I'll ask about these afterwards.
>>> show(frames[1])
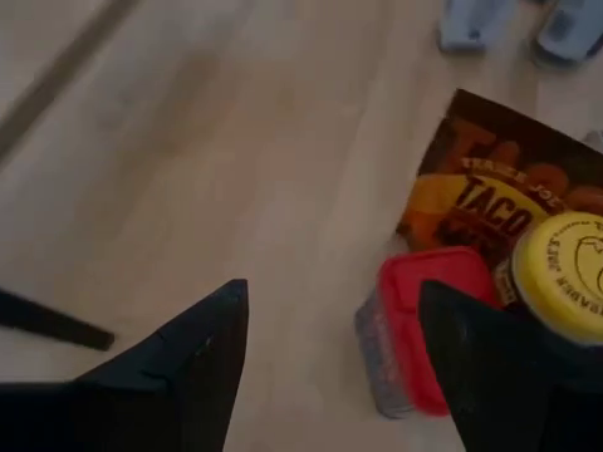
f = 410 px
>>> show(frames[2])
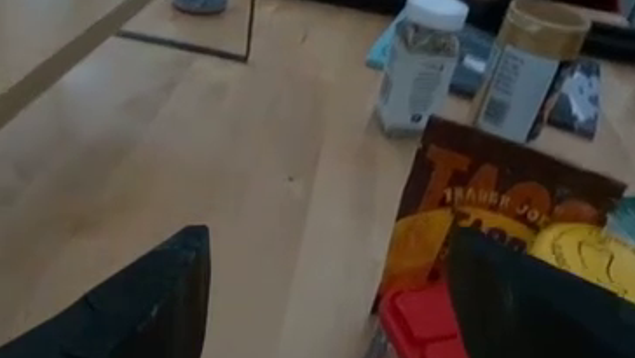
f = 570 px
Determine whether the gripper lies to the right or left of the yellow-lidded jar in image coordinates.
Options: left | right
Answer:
left
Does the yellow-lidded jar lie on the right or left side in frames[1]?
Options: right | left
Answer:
right
